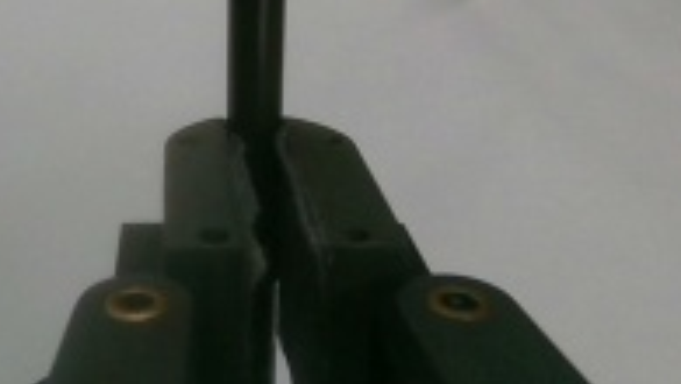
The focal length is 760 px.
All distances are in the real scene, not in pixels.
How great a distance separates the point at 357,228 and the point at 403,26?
246mm

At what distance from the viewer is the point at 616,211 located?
0.932ft

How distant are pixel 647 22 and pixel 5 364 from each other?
30.9 centimetres

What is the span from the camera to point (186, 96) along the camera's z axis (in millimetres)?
256

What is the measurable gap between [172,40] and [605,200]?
0.16 metres

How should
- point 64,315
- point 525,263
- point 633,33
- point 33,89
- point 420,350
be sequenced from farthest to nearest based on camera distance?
point 633,33
point 525,263
point 33,89
point 64,315
point 420,350

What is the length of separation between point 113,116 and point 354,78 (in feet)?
0.31

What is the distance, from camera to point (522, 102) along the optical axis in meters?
0.30

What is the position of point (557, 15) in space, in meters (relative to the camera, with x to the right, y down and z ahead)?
(0.091, -0.077, 0.349)

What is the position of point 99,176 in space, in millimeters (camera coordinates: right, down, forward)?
(-74, -4, 224)

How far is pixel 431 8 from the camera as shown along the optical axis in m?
0.33

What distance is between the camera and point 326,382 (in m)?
0.08

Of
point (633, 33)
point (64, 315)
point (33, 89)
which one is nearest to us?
point (64, 315)

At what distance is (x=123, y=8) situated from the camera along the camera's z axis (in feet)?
0.90

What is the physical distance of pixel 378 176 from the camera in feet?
0.85

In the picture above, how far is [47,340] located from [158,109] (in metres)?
0.09

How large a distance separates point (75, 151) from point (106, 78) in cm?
3.5

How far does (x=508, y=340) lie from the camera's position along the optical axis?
68mm

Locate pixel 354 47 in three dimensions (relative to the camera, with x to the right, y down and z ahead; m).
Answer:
(0.004, -0.056, 0.298)

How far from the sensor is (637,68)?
1.118 feet

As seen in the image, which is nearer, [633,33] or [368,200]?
[368,200]

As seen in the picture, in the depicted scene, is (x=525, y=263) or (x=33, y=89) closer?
(x=33, y=89)

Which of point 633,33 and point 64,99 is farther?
point 633,33
